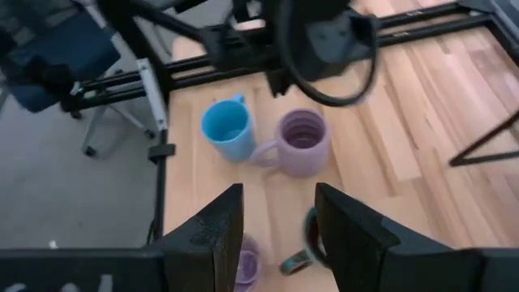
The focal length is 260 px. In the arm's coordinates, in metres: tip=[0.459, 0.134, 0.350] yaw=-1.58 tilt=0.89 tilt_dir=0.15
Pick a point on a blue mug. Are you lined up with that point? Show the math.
Blue mug: at (225, 118)
Spot straight below the gripper: (304, 260)
Error right in the image ≈ -0.124 m
Error up in the image ≈ 0.247 m
Image right, in the arm's axes = (cos(yaw), sin(yaw)) = (cos(-1.58), sin(-1.58)) = (-0.009, -1.000)
Image up, in the arm's axes = (-sin(yaw), cos(yaw)) = (1.000, -0.009)
Move = error right × image right + error up × image up = -0.124 × (-0.009, -1.000) + 0.247 × (1.000, -0.009) = (0.248, 0.122) m
Target = tip + move = (0.459, 0.134) + (0.248, 0.122) = (0.707, 0.256) m
Distance to move = √(0.248² + 0.122²) = 0.276 m
Lined up (within 0.02 m)? 0.276 ≥ 0.02, so no
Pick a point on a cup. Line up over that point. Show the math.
Cup: at (303, 157)
Spot straight below the gripper: (304, 260)
Error right in the image ≈ 0.011 m
Error up in the image ≈ 0.149 m
Image right, in the arm's axes = (cos(yaw), sin(yaw)) = (cos(-1.58), sin(-1.58)) = (-0.009, -1.000)
Image up, in the arm's axes = (-sin(yaw), cos(yaw)) = (1.000, -0.009)
Move = error right × image right + error up × image up = 0.011 × (-0.009, -1.000) + 0.149 × (1.000, -0.009) = (0.149, -0.012) m
Target = tip + move = (0.459, 0.134) + (0.149, -0.012) = (0.608, 0.122) m
Distance to move = √(0.149² + (-0.012)²) = 0.149 m
Lined up already (within 0.02 m)? 0.149 ≥ 0.02, so no
